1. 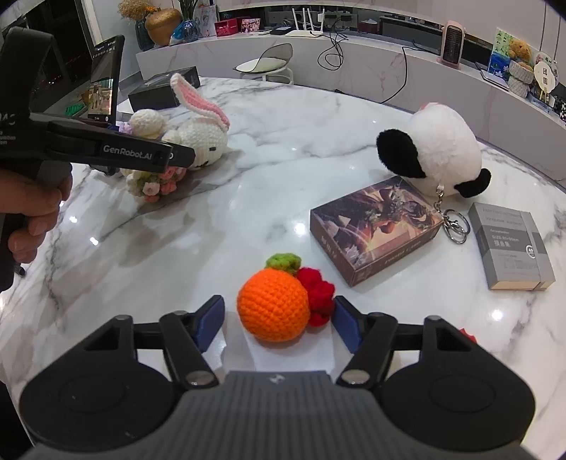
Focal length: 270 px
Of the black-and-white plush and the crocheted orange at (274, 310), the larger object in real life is the black-and-white plush.
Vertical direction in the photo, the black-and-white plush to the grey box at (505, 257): down.
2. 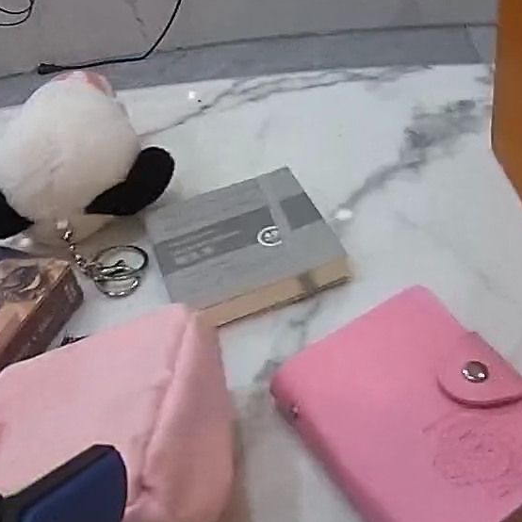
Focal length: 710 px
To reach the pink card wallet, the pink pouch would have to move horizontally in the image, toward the right.
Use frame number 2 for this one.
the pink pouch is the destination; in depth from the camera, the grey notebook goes closer
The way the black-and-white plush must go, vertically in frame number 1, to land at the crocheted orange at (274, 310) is down.
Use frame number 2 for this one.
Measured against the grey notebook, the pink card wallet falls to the right in the image.
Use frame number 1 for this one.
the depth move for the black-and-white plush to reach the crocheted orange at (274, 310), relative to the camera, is closer
